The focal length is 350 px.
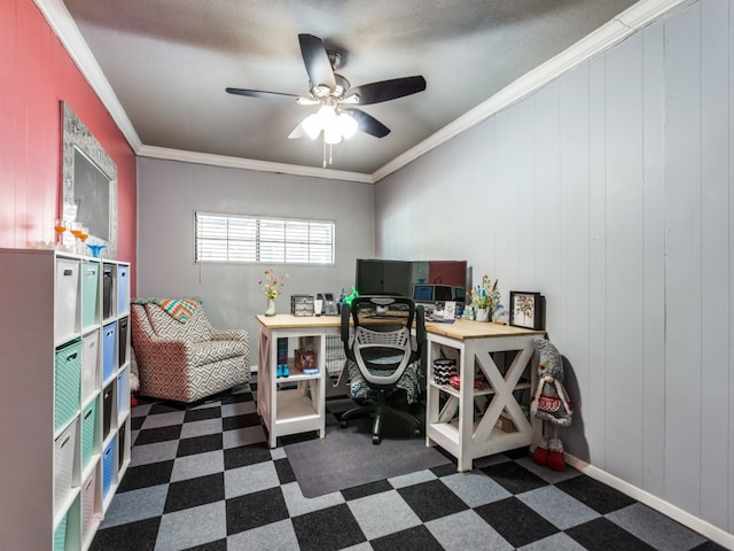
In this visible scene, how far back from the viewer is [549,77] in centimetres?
231

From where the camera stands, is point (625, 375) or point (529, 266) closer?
point (625, 375)

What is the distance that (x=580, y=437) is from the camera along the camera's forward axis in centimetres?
215

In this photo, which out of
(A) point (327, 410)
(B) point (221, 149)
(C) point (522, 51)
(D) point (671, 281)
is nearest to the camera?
(D) point (671, 281)

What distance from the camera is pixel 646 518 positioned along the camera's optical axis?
5.58 ft

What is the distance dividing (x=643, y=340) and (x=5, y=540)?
2.75 meters

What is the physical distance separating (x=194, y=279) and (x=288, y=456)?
263 cm

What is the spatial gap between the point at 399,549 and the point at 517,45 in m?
2.75

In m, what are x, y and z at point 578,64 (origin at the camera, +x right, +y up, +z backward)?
(1.31, 1.30, -2.16)

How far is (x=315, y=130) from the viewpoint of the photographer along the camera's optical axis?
2.37 m

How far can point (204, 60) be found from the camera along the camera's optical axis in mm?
2273

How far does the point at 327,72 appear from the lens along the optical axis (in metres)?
1.96

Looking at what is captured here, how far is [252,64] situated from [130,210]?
2218 millimetres

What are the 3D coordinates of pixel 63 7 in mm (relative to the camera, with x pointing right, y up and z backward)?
(-1567, 1384, -1801)

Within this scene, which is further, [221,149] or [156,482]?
[221,149]

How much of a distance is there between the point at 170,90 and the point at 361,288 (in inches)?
85.4

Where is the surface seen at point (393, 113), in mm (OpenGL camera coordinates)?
(233, 1405, -3018)

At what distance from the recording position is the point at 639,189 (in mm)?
1863

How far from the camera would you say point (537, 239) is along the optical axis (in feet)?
7.99

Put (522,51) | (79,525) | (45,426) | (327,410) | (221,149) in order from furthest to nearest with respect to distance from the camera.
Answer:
(221,149) > (327,410) > (522,51) > (79,525) > (45,426)

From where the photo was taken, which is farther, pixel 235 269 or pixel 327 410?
pixel 235 269

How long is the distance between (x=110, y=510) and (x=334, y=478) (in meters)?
1.12

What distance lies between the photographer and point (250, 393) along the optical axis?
3512mm
